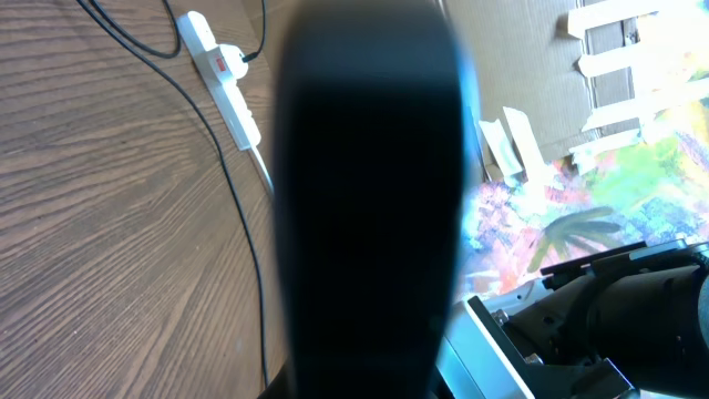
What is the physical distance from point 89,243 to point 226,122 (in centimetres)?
32.2

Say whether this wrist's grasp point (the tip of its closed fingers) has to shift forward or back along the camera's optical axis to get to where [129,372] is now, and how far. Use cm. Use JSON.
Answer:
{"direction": "back", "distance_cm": 2.4}

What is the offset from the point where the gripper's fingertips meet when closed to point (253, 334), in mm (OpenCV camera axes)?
(-123, 129, 340)

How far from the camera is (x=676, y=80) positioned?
2.994 ft

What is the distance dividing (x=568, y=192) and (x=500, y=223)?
21.3cm

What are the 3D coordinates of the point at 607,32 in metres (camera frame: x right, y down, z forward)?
(0.617, -0.410, 0.871)

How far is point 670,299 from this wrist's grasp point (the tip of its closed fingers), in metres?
0.15

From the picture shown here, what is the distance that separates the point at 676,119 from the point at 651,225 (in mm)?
317

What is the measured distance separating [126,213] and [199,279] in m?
0.10

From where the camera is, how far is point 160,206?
0.35 meters

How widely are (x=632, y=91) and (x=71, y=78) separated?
45.70 inches

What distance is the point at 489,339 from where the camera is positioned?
0.431 feet

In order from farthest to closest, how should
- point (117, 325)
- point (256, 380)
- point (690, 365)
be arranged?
point (256, 380) > point (117, 325) > point (690, 365)

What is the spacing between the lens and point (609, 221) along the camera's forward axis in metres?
1.08

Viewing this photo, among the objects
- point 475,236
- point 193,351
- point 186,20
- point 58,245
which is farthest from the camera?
point 475,236

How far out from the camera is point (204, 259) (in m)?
0.39

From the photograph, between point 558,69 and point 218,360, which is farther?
point 558,69

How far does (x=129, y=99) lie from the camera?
0.36m

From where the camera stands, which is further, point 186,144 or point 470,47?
point 470,47

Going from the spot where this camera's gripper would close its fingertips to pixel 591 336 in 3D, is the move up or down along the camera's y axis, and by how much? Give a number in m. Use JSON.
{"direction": "down", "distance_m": 0.036}

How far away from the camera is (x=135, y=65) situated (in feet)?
1.26

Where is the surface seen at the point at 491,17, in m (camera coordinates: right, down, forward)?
(0.329, -0.444, 0.866)

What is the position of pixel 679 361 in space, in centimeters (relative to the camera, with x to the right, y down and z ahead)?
(13.2, 6.6, 14.5)

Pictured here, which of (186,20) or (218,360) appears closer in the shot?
(218,360)

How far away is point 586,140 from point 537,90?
0.21m

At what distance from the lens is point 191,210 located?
396 millimetres

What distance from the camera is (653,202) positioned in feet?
3.42
